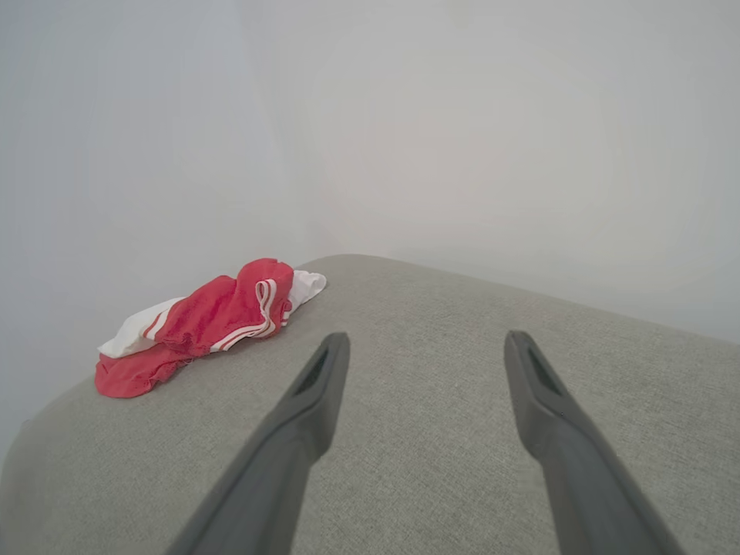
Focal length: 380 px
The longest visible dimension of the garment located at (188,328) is 11 inches.
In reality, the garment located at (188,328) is 3 inches wide.
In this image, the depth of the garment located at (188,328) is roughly 15 inches.
